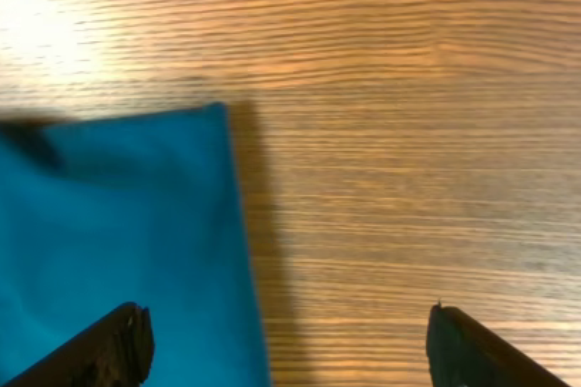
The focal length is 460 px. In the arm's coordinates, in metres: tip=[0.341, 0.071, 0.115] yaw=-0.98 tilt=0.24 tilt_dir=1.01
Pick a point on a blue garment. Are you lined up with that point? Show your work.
Blue garment: at (16, 226)
Going straight down, the gripper lands at: (316, 174)
Offset right in the image: about -0.125 m
Offset up in the image: about -0.016 m
Image right, in the arm's axes = (cos(yaw), sin(yaw)) = (cos(-0.98), sin(-0.98)) = (0.557, -0.830)
Image up, in the arm's axes = (-sin(yaw), cos(yaw)) = (0.830, 0.557)
Move = offset right * image right + offset up * image up = -0.125 * (0.557, -0.830) + (-0.016) * (0.830, 0.557) = (-0.083, 0.095) m
Goal = tip + move = (0.341, 0.071) + (-0.083, 0.095) = (0.258, 0.166) m
Distance to move = sqrt((-0.083)^2 + 0.095^2) = 0.126 m
Lined up (within 0.02 m)? 0.126 >= 0.02, so no
